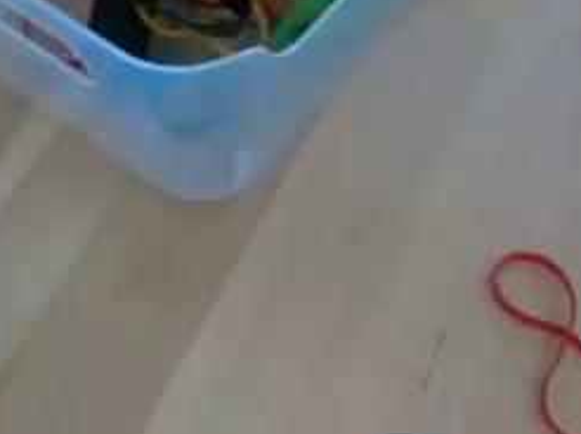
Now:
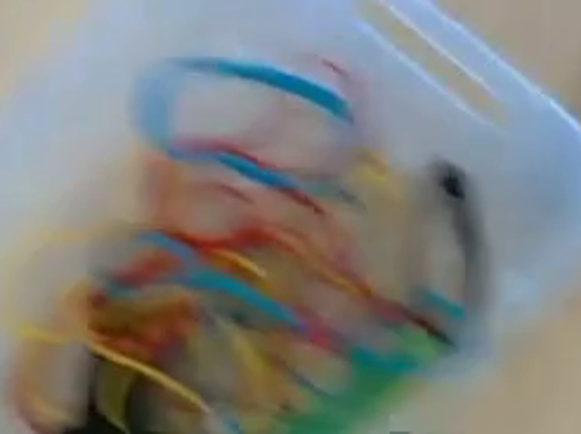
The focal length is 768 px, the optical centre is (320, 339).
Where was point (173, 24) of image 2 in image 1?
out of view
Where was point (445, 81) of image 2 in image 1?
out of view
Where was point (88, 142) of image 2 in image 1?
out of view
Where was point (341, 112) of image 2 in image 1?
out of view
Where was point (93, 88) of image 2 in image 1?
out of view
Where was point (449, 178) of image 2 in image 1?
out of view
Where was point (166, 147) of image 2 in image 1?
out of view
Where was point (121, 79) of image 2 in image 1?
out of view
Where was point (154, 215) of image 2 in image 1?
out of view
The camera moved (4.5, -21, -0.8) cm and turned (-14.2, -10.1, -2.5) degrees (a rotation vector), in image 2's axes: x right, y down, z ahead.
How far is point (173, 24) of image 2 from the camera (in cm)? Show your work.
Same point in image 1: out of view, so can't triangulate
Depth ≈ 27.8 cm
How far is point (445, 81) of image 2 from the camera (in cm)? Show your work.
Same point in image 1: out of view, so can't triangulate
Depth ≈ 26.7 cm
